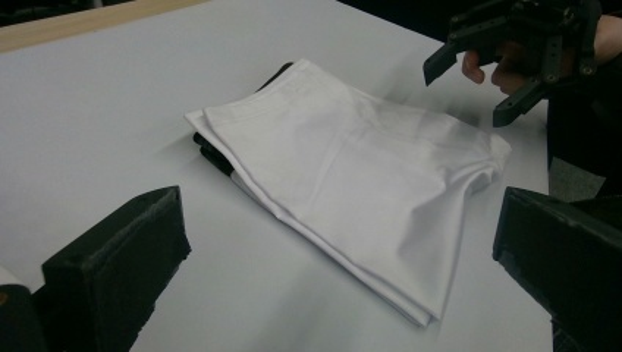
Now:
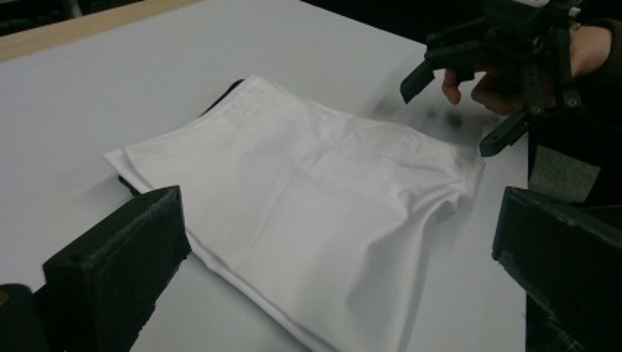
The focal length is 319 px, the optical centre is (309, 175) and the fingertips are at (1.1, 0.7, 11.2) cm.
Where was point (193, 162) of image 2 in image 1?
[256, 129]
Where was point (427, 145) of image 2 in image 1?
[460, 129]
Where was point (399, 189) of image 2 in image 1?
[437, 165]
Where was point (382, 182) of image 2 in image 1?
[420, 158]
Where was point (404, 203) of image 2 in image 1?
[441, 176]
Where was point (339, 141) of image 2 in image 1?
[380, 121]
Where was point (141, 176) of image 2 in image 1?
[218, 135]
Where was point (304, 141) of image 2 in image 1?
[350, 119]
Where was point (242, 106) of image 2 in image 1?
[295, 84]
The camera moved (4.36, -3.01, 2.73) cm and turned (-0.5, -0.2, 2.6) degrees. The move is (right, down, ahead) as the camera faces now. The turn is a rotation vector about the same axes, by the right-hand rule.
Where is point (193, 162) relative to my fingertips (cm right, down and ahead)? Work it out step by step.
Match in image 1: (256, 129)
Lens distortion: small
Without the rotation = (256, 129) rotated by (0.5, 0.2, -2.6) degrees = (255, 129)
Parallax in x = 255 - 193 = 62 px
Pixels from centre = 255 - 309 = -54 px
Depth = (focal length * move right - pixels from centre * move ahead) / parallax = (319 * 4.36 - (-54) * 2.73) / 62 = (1390.84 - (-147.42)) / 62 = 1538.26 / 62 = 24.8 cm
Right of the camera = (x - centre x) * depth / focal length = (193 - 309) * 24.8 / 319 = -9.0 cm
Down from the camera = (y - centre y) * depth / focal length = (162 - 175) * 24.8 / 319 = -1.0 cm
From the fingertips = (right, down, depth) - fingertips = (-9.0, -1.0, 24.8) - (1.1, 0.7, 11.2) = (-10.1, -1.7, 13.6) cm
Would the fingertips close on that exact spot? no
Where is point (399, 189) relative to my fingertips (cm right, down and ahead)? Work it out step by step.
Match in image 1: (437, 165)
Lens distortion: small
Without the rotation = (437, 165) rotated by (0.5, 0.2, -2.6) degrees = (438, 156)
Parallax in x = 438 - 399 = 39 px
Pixels from centre = 438 - 309 = 129 px
Depth = (focal length * move right - pixels from centre * move ahead) / parallax = (319 * 4.36 - 129 * 2.73) / 39 = (1390.84 - 352.17) / 39 = 1038.67 / 39 = 26.6 cm
Right of the camera = (x - centre x) * depth / focal length = (399 - 309) * 26.6 / 319 = 7.5 cm
Down from the camera = (y - centre y) * depth / focal length = (189 - 175) * 26.6 / 319 = 1.2 cm
From the fingertips = (right, down, depth) - fingertips = (7.5, 1.2, 26.6) - (1.1, 0.7, 11.2) = (6.4, 0.5, 15.4) cm
Would the fingertips close on that exact spot? no
